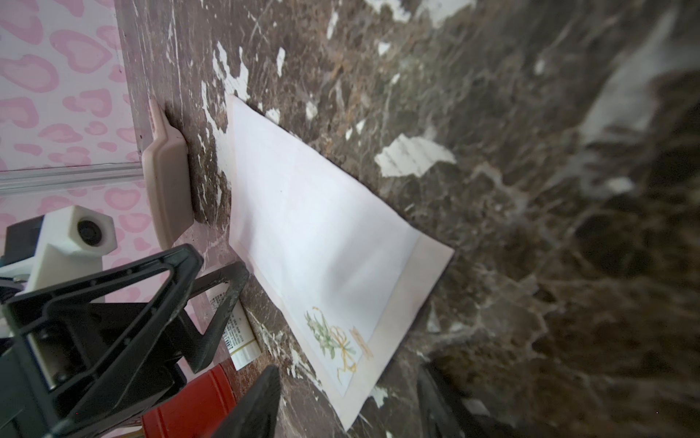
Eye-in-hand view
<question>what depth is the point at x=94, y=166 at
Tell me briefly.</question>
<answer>The depth is 62.1 centimeters.</answer>
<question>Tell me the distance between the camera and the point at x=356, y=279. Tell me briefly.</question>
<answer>Maybe 11.0 centimeters.</answer>
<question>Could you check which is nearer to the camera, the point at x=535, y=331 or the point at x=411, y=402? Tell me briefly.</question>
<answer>It's the point at x=535, y=331.</answer>
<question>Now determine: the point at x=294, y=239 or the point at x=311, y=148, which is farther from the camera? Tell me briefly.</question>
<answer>The point at x=294, y=239 is the more distant one.</answer>
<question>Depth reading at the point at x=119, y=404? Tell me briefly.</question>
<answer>I'd estimate 12.8 centimeters.</answer>
